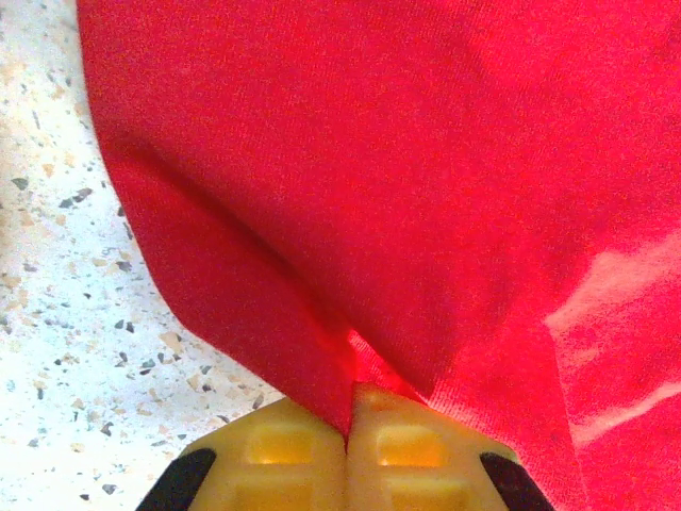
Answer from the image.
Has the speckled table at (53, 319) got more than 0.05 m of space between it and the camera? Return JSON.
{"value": true}
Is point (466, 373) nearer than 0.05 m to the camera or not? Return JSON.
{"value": false}
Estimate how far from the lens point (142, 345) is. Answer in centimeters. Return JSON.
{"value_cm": 9}
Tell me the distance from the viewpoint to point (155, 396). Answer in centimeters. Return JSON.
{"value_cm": 9}
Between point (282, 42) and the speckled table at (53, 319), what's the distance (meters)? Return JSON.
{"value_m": 0.07}
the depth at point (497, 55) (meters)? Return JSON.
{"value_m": 0.08}
